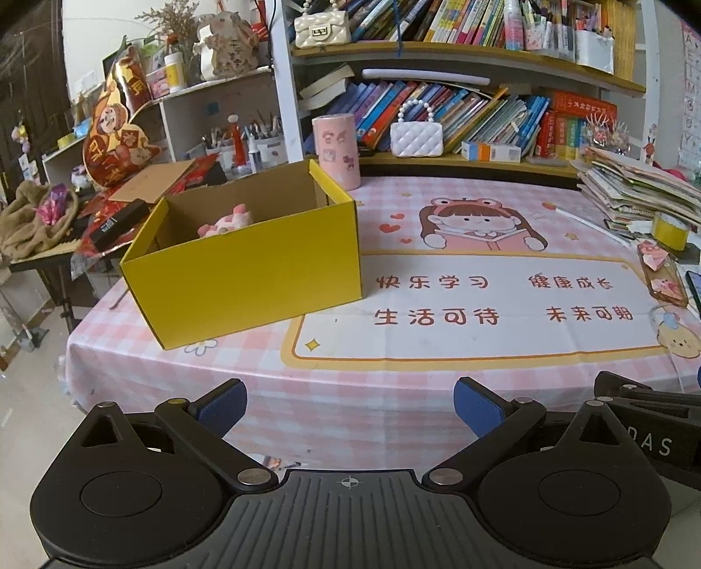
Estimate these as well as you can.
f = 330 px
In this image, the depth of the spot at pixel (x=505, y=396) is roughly 262 millimetres.
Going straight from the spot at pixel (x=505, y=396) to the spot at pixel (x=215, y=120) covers 1191 millimetres.
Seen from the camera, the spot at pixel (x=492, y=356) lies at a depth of 294 millimetres.
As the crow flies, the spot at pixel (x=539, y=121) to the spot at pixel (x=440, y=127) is 289 millimetres.
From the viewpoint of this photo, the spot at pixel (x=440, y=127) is 683 millimetres away.
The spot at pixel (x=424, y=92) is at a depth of 677 millimetres.
